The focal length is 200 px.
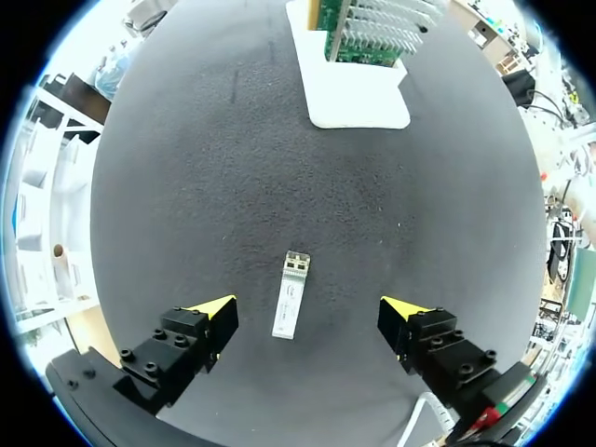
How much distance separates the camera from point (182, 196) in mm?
118

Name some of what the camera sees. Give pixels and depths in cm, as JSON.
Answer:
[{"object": "white stand", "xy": [358, 93], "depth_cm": 12.5}, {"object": "optical module", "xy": [291, 302], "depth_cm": 11.3}]

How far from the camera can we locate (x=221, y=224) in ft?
0.393

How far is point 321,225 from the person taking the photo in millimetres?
124

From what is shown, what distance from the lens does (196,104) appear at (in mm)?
121

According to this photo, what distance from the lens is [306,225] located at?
12.3 cm

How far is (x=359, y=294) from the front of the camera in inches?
4.88

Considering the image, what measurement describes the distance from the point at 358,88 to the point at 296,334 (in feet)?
0.633

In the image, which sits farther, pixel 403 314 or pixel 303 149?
pixel 303 149

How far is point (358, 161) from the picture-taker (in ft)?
0.415

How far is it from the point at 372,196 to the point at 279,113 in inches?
3.52

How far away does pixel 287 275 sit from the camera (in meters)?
0.112

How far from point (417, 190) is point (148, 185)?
210 millimetres

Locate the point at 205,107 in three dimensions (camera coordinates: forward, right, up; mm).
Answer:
(121, -82, 97)

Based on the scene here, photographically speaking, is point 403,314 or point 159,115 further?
point 159,115

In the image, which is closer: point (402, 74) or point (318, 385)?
point (402, 74)

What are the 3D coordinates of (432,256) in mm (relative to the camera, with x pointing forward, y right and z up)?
(128, 97, -22)

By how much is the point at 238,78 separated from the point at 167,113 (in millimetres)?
71
